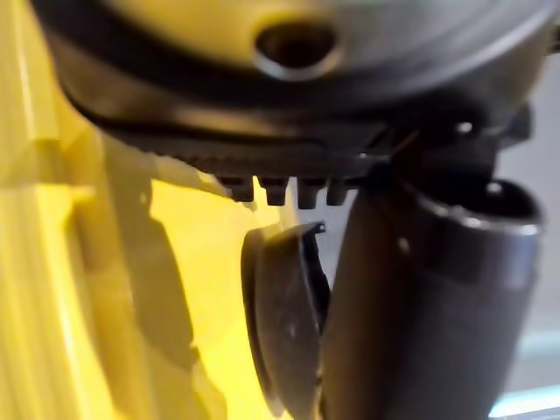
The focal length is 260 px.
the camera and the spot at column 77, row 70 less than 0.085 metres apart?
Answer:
yes
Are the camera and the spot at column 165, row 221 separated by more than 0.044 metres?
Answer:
yes
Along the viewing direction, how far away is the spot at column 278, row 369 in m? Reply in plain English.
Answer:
0.159 metres.
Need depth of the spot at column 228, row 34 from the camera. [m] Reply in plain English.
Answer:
0.039 metres or so.
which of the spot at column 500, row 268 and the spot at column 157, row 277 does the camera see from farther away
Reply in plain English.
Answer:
The spot at column 157, row 277 is deeper.
